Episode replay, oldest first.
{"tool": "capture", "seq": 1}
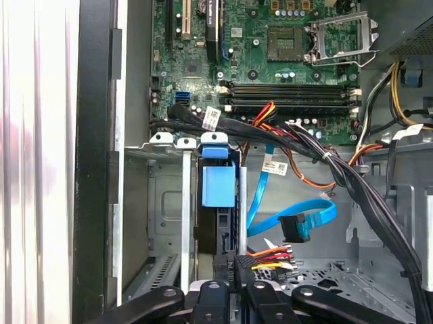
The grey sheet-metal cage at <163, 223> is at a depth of 32.6 centimeters.
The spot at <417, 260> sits 19.5 centimeters from the camera.
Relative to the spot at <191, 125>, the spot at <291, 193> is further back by 7.4 centimeters.
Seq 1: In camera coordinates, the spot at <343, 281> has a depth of 28.4 centimeters.
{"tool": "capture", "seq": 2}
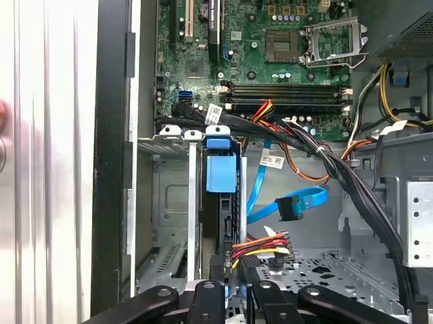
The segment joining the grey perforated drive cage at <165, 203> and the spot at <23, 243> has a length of 19.7 centimeters.
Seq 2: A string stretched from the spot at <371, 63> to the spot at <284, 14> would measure 12.2 centimeters.
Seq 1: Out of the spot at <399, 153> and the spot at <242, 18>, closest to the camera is the spot at <399, 153>.
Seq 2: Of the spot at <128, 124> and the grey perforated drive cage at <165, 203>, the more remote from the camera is the grey perforated drive cage at <165, 203>.
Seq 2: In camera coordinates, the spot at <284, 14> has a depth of 33.5 centimeters.
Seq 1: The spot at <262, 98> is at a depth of 30.8 centimeters.
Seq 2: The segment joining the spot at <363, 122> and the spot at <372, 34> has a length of 10.3 centimeters.
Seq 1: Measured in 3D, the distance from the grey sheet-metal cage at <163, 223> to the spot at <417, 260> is 24.9 centimeters.
